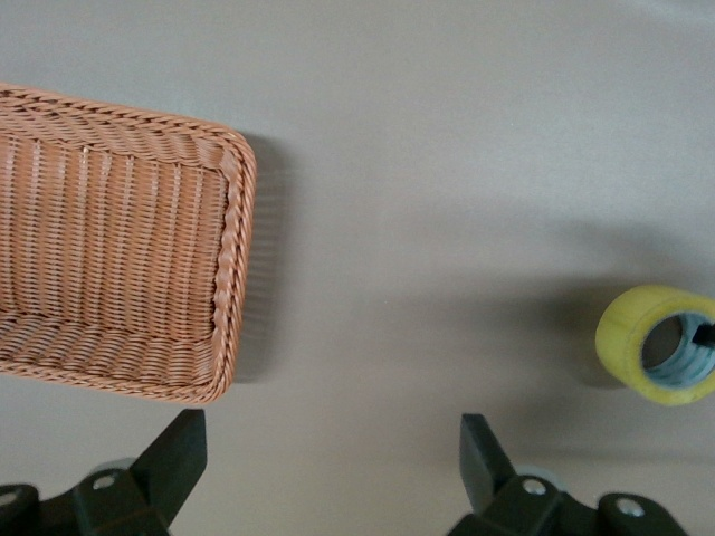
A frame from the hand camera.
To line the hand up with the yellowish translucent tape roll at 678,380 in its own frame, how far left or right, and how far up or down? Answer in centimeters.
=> 32.1 centimeters to the right / 6.5 centimeters down
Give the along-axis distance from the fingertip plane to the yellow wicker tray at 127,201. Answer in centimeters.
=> 25.4 centimeters
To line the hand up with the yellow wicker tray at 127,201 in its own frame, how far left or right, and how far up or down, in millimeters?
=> 211 millimeters to the left / 108 millimeters up
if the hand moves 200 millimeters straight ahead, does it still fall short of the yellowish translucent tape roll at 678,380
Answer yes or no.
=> yes
